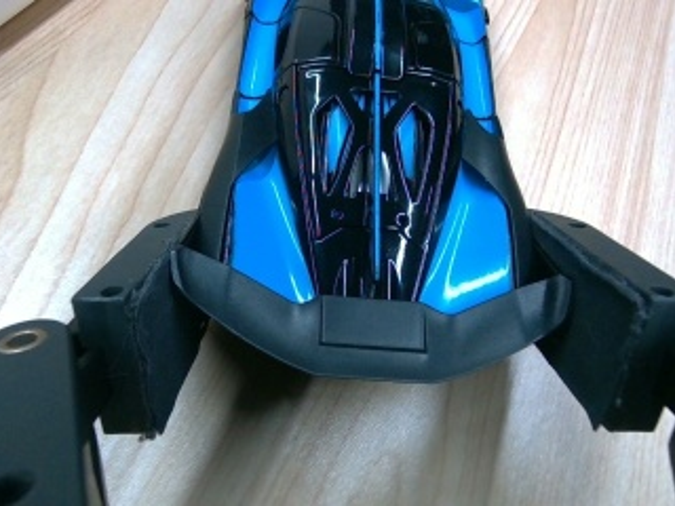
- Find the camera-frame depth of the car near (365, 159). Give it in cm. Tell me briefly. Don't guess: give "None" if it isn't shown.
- Approximately 8.4 centimeters.
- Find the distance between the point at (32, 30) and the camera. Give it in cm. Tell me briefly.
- Looks like 14.2 centimeters.
